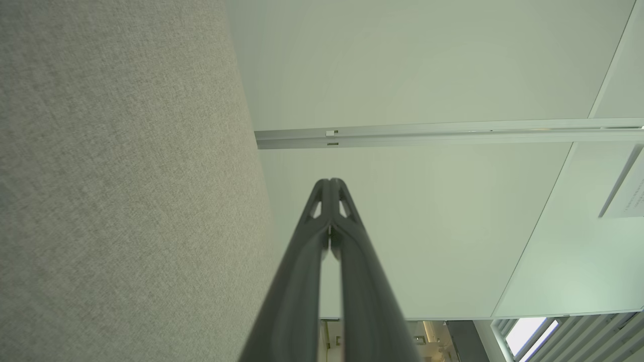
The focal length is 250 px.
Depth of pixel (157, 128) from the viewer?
7.3 inches.

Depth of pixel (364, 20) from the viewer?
22.7 inches.

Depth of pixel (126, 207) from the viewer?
6.3 inches.

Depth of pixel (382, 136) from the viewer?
28.2 inches.

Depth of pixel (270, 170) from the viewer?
32.3 inches.

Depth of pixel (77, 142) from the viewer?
5.1 inches.

